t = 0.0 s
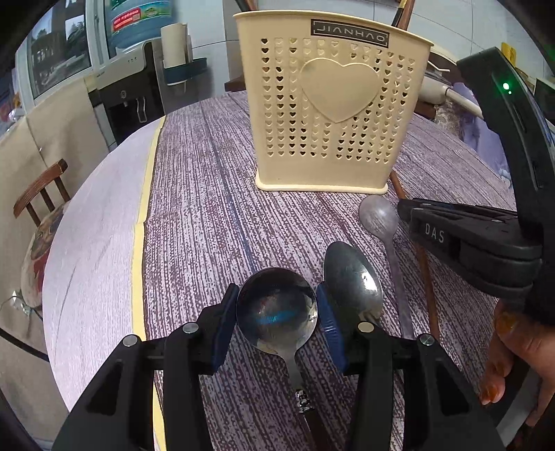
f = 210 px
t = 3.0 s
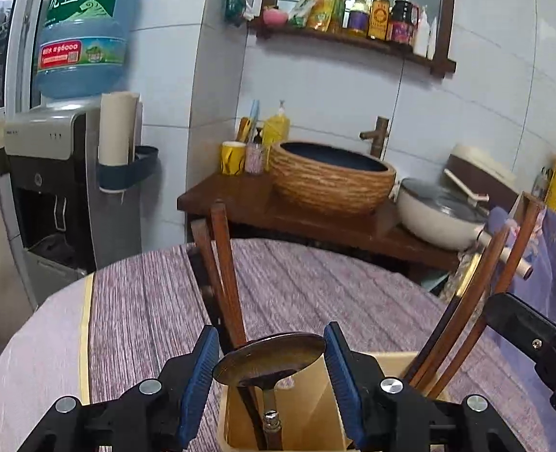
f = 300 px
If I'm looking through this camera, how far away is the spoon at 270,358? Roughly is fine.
around 106mm
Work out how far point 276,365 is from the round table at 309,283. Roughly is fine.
around 395mm
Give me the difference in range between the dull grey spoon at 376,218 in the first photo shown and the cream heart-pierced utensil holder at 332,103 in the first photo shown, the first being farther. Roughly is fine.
around 27mm
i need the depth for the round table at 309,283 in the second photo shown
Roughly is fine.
around 497mm
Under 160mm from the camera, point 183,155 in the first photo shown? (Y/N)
N
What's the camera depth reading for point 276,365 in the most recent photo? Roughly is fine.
around 107mm
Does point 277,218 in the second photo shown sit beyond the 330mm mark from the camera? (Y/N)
Y
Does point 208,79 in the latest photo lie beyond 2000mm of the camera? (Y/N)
N
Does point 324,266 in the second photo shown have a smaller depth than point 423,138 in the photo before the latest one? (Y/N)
N
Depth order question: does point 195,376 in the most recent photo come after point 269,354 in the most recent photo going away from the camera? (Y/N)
N
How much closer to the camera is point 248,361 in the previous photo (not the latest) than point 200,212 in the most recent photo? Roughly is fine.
667mm
